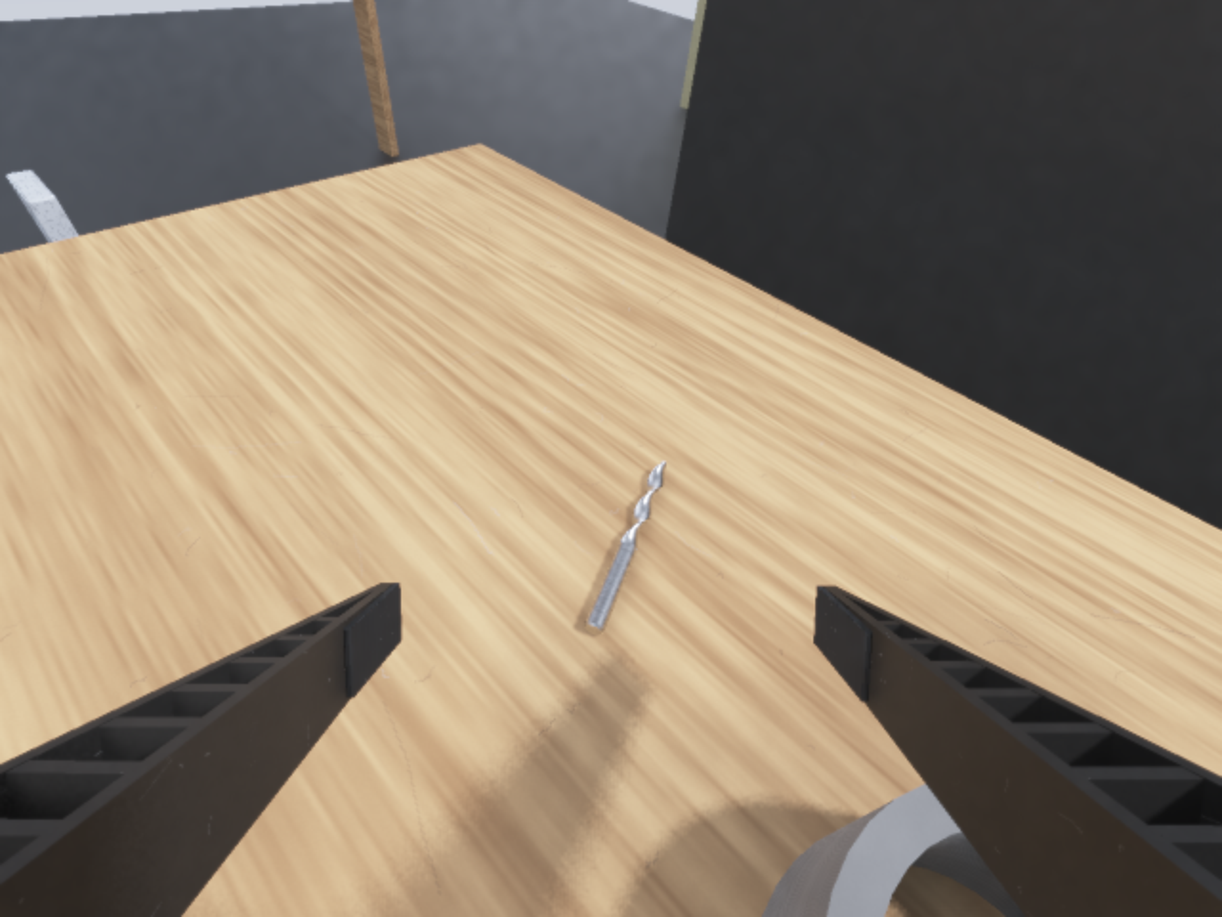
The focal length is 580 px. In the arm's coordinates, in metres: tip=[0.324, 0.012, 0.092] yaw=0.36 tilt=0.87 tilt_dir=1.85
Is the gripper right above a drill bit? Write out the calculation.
Drill bit: pixel (623, 556)
Where the gripper would land if lowered straight down: (592, 692)
Offset right in the image ≈ 0.010 m
Offset up in the image ≈ 0.046 m
Image right, in the arm's axes = (cos(yaw), sin(yaw)) = (cos(0.36), sin(0.36)) = (0.936, 0.352)
Image up, in the arm's axes = (-sin(yaw), cos(yaw)) = (-0.352, 0.936)
Move = offset right × image right + offset up × image up = 0.010 × (0.936, 0.352) + 0.046 × (-0.352, 0.936) = (-0.007, 0.047) m
Goal = tip + move = (0.324, 0.012) + (-0.007, 0.047) = (0.317, 0.059) m
Length of the move = √((-0.007)² + 0.047²) = 0.048 m
Lined up (within 0.02 m)? 0.048 ≥ 0.02, so no
